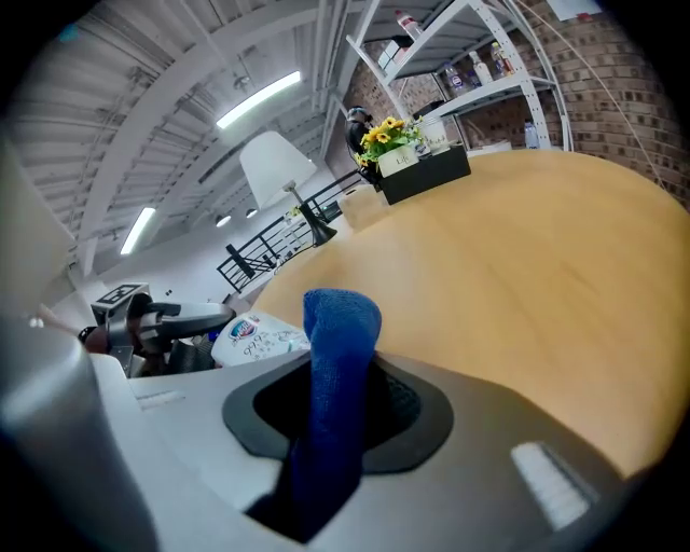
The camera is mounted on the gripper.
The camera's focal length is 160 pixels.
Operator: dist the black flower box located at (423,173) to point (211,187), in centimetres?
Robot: The distance is about 469.6 cm.
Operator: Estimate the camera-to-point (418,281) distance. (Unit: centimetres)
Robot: It's 17.2 cm away.
